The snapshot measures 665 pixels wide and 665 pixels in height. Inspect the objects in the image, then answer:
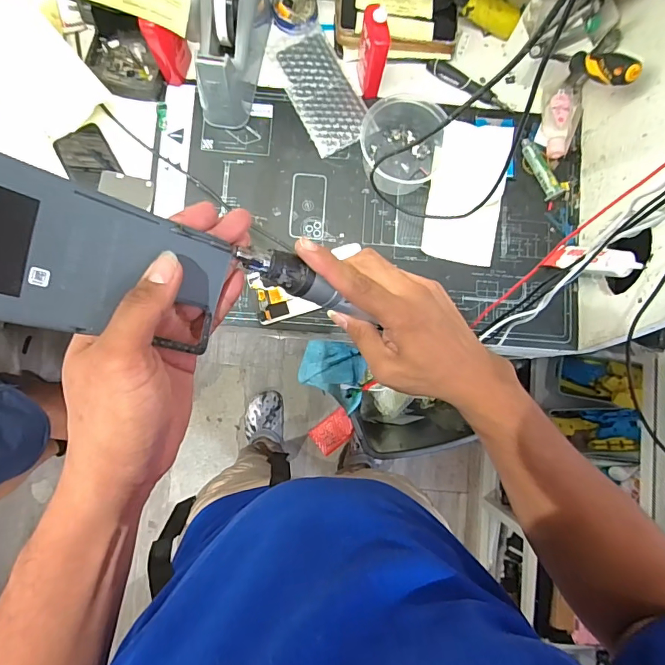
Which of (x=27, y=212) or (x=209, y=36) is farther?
(x=209, y=36)

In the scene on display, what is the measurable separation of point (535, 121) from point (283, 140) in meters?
0.366

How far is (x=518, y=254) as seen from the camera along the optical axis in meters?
0.598

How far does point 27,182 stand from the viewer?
0.654ft

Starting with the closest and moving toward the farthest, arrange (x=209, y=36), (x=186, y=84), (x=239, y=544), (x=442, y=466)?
(x=239, y=544)
(x=209, y=36)
(x=186, y=84)
(x=442, y=466)

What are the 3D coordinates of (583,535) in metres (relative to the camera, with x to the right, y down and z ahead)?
(0.186, 0.150, 0.319)

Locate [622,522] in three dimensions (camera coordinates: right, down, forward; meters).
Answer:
(0.208, 0.136, 0.309)

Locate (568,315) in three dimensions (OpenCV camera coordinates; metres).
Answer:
(0.324, -0.023, 0.593)

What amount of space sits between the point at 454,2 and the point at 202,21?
0.340m

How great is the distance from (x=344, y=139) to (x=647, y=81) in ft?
1.199

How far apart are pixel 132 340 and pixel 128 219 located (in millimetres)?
69

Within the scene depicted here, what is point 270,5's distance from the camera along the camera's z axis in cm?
60.1

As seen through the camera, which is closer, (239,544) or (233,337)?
(239,544)

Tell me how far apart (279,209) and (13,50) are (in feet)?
1.291

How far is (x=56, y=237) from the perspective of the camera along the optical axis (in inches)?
8.25

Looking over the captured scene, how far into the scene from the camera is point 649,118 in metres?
0.496

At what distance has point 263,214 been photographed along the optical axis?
1.919 ft

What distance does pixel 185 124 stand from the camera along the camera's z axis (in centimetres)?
58.9

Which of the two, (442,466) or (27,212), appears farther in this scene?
(442,466)

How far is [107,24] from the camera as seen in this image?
591 mm

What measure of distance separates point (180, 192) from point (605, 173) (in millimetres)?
564

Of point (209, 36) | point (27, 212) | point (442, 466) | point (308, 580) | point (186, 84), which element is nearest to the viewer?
point (27, 212)

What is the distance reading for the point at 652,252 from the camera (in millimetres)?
469
